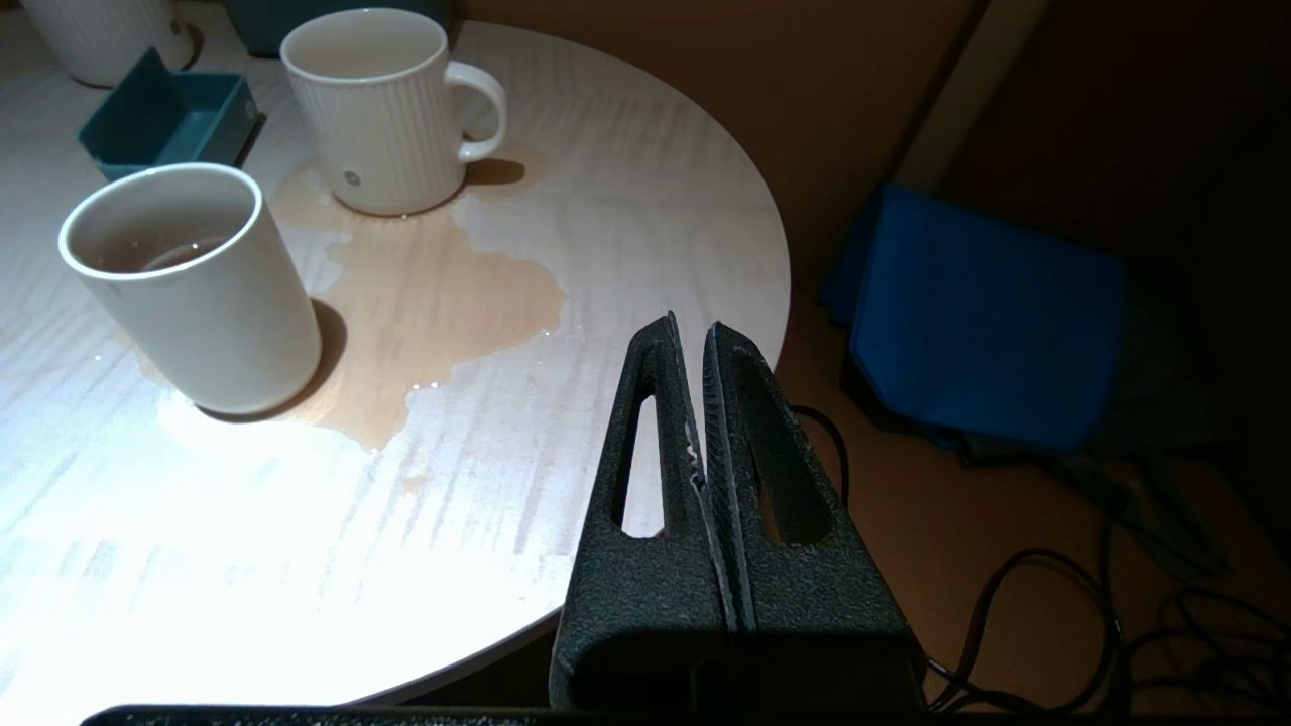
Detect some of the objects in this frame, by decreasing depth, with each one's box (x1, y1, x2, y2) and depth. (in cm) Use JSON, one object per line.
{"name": "blue bag", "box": [821, 186, 1125, 453], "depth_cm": 63.0}
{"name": "black cable", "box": [1052, 511, 1125, 713], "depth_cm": 55.3}
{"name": "black cable", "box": [1098, 627, 1285, 714], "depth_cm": 52.9}
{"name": "black cable", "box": [929, 548, 1120, 713], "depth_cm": 51.7}
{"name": "teal box", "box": [79, 49, 259, 180], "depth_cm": 44.5}
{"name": "brown liquid spill", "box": [271, 151, 565, 449], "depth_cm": 37.5}
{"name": "white cup", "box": [280, 8, 507, 215], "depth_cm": 35.6}
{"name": "white cup", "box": [58, 163, 321, 414], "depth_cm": 30.2}

